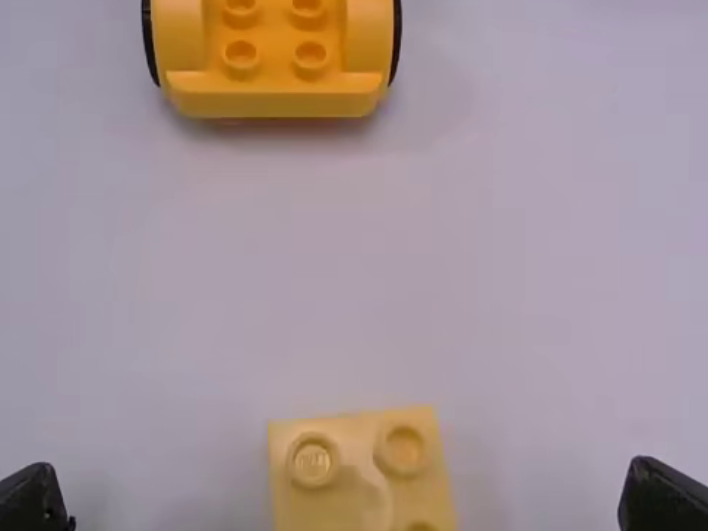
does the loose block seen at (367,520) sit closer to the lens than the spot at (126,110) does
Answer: yes
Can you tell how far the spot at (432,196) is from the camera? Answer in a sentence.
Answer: I'd estimate 15.0 cm.
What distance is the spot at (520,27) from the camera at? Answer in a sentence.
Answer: I'd say 18.0 cm.
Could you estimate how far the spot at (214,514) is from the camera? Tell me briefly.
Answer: 11.3 cm.
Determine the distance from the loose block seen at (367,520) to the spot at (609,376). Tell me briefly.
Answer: Around 7.2 cm, point to point.
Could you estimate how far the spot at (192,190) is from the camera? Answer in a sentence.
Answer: It's 14.3 cm away.
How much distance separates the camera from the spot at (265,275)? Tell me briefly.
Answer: Estimated at 13.6 cm.
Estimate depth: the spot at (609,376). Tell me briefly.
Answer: Roughly 13.6 cm from the viewpoint.
